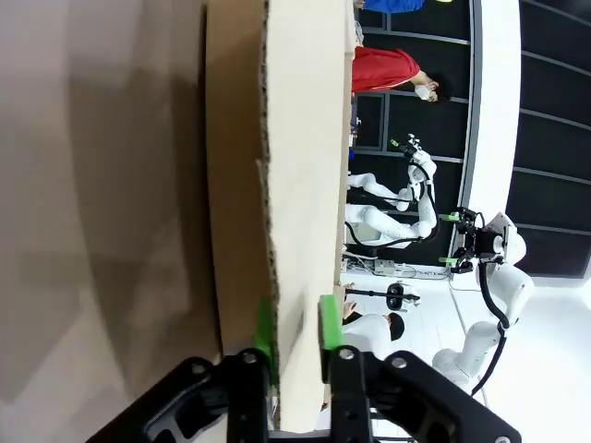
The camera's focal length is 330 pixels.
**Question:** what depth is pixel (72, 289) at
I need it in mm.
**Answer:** 119 millimetres

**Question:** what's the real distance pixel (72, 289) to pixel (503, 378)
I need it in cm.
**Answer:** 415.0 centimetres

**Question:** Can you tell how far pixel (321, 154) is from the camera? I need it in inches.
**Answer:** 6.5 inches

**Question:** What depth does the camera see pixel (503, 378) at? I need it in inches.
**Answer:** 118.1 inches

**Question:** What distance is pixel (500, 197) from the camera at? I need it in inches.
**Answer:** 164.4 inches

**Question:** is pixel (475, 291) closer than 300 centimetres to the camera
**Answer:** Nope

